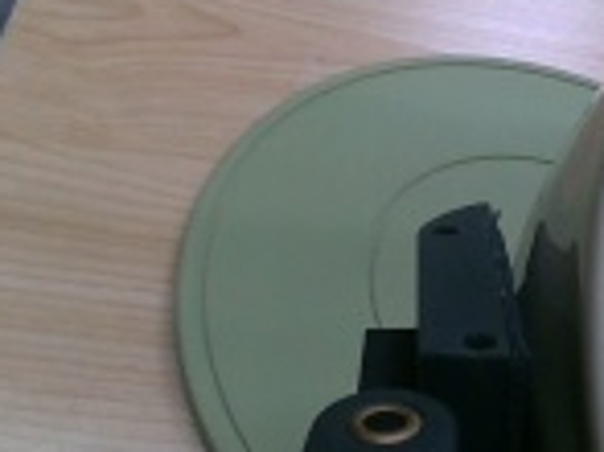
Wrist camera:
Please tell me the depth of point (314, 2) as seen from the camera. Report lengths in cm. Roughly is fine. 26 cm.
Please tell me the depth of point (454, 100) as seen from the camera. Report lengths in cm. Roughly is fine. 23 cm.
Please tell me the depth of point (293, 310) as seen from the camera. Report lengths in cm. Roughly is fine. 18 cm.
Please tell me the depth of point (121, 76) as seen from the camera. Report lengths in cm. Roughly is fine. 23 cm.
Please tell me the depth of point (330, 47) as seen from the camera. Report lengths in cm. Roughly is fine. 24 cm.
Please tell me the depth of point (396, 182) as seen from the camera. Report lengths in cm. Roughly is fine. 21 cm.
